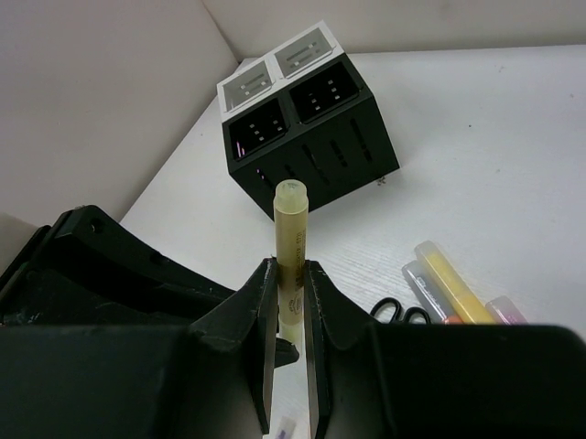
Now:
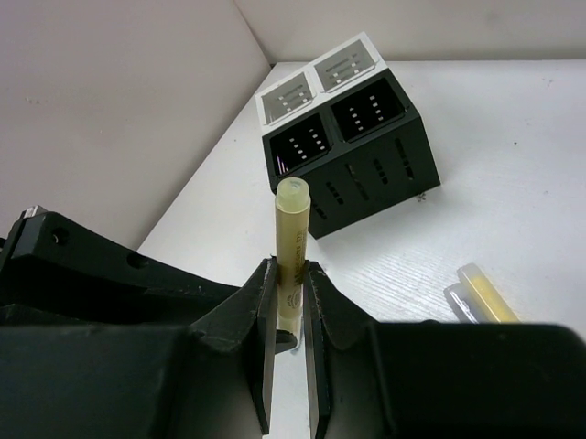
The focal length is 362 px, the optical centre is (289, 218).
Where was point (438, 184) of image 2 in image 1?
[397, 167]
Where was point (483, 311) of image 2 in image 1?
[439, 286]
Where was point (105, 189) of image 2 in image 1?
[65, 184]
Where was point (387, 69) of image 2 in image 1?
[344, 54]
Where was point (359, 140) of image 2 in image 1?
[315, 121]
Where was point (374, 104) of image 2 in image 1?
[333, 89]
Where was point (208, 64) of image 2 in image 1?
[173, 58]
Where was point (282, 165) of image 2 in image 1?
[242, 149]
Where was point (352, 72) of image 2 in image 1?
[311, 59]
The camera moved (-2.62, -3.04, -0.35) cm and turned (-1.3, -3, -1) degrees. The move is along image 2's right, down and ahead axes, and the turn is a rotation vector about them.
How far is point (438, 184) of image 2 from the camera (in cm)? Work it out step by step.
In image 1: (397, 167)
Lens distortion: small
With the camera's turn undone = (397, 167) rotated by (1.3, 3, 1) degrees = (419, 160)
Parallax in y = 160 − 184 = -24 px
Pixels from centre = 160 − 218 = -58 px
Depth = (focal length × move down − pixels from centre × move ahead) / parallax = (362 × (-3.04) − (-58) × (-0.35)) / (-24) = (-1100.48 − 20.3) / (-24) = -1120.78 / (-24) = 46.7 cm
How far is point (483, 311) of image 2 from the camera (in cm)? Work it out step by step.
In image 1: (439, 286)
Lens distortion: small
With the camera's turn undone = (439, 286) rotated by (1.3, 3, 1) degrees = (460, 282)
Parallax in y = 282 − 311 = -29 px
Pixels from centre = 282 − 218 = 64 px
Depth = (focal length × move down − pixels from centre × move ahead) / parallax = (362 × (-3.04) − 64 × (-0.35)) / (-29) = (-1100.48 − (-22.4)) / (-29) = -1078.08 / (-29) = 37.2 cm
